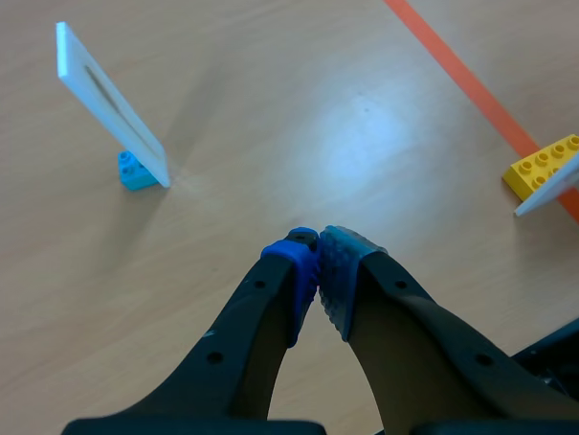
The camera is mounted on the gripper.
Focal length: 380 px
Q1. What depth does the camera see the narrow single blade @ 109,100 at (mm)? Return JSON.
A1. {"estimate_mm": 269}

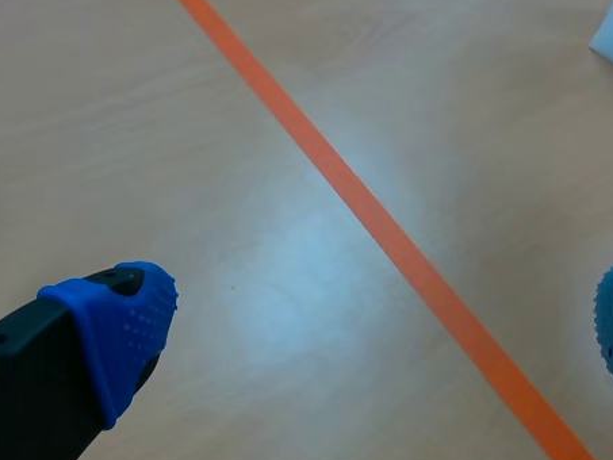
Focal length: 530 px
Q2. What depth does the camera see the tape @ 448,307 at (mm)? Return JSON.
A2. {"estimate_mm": 308}

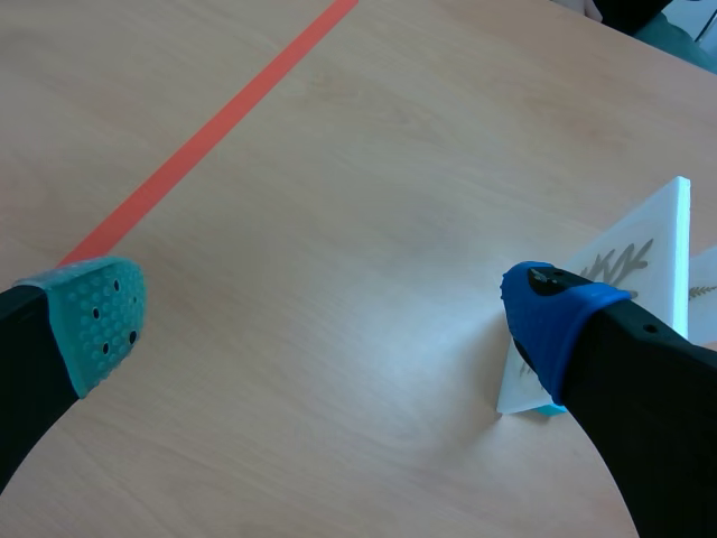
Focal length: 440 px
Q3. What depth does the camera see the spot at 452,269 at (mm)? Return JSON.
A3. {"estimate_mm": 345}

